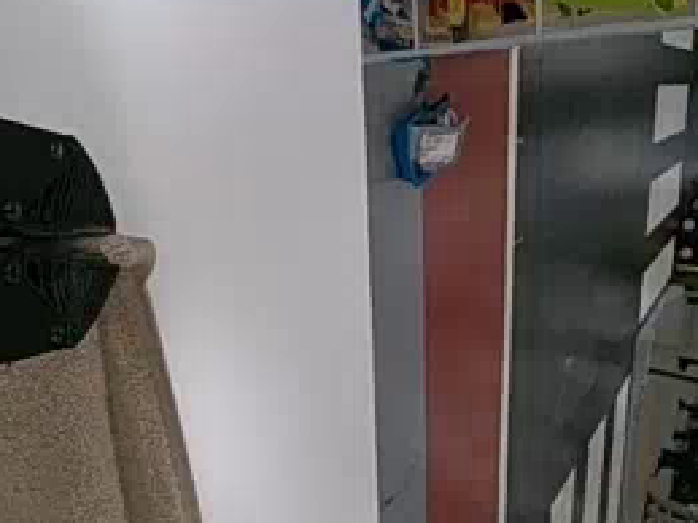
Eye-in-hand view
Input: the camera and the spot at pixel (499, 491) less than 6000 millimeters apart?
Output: Yep.
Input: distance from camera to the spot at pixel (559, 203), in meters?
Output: 3.577 meters or so.
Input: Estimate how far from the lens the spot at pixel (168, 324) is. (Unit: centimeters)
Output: It's roughly 32.8 centimeters from the lens.
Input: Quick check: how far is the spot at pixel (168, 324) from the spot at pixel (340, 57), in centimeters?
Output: Roughly 22.9 centimeters in a straight line.
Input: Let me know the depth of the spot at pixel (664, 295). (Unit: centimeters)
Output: That's 707.4 centimeters.
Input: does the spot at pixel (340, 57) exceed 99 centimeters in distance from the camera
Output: Nope.
